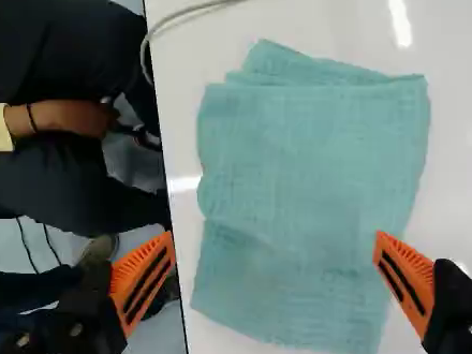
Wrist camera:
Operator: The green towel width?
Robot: Around 6.6 inches
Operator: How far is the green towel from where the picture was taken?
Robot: Around 8.4 inches
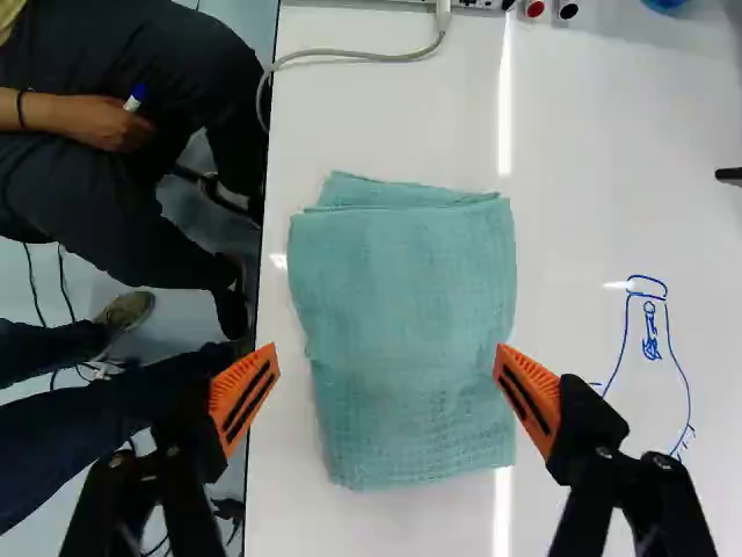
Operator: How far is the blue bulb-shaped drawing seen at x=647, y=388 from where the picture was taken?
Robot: Around 9.6 inches
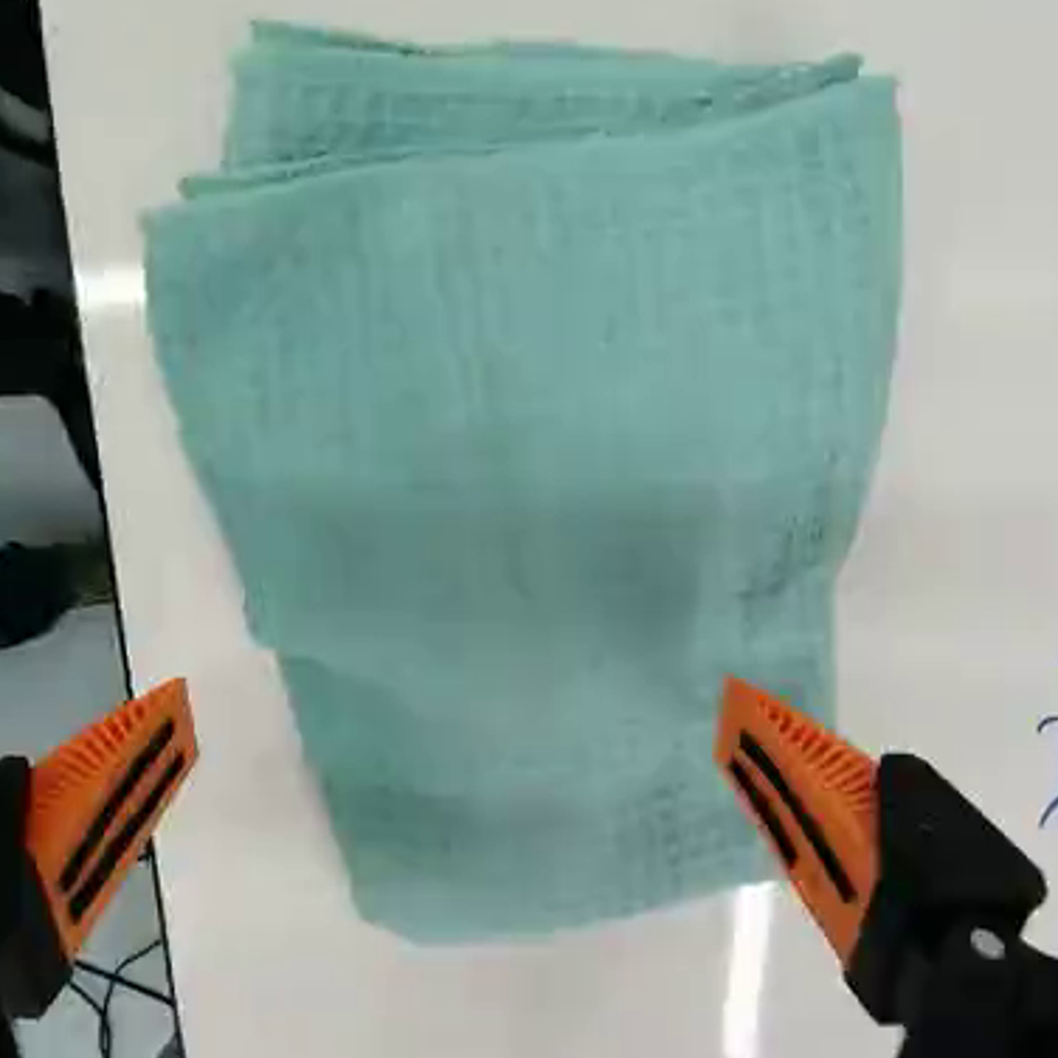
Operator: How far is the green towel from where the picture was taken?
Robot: Around 6.7 inches
